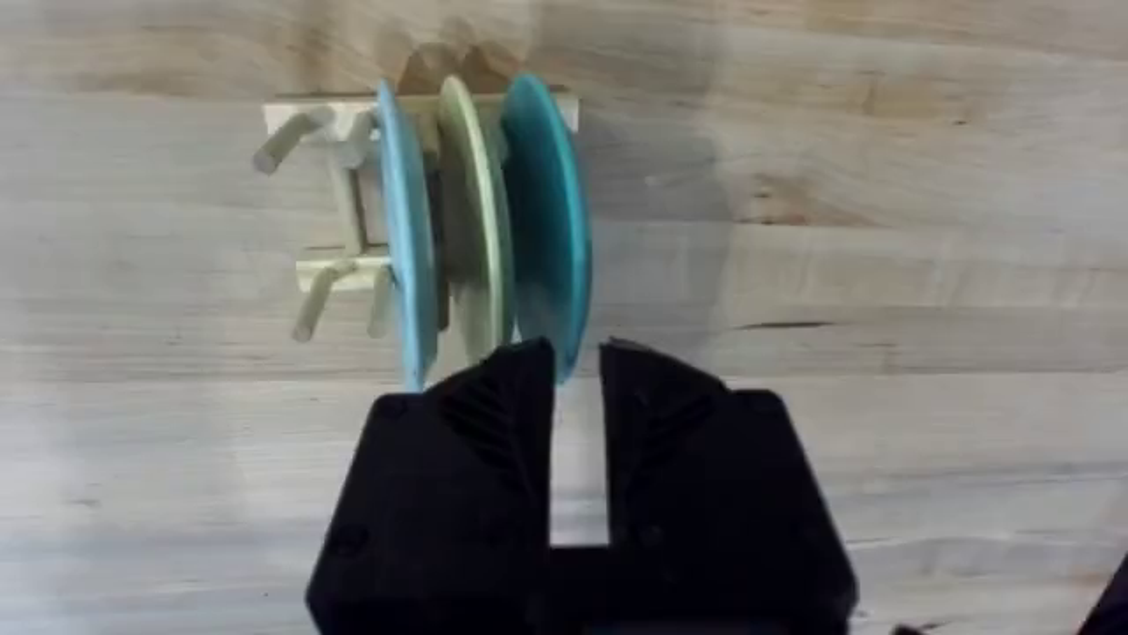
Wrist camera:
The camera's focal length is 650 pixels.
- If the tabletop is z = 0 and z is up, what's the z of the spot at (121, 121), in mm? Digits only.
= 0
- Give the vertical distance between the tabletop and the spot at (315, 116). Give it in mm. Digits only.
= 16
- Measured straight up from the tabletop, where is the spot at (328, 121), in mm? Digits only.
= 16
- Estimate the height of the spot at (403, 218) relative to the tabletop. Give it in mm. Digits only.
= 108
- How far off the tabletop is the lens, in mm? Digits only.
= 293
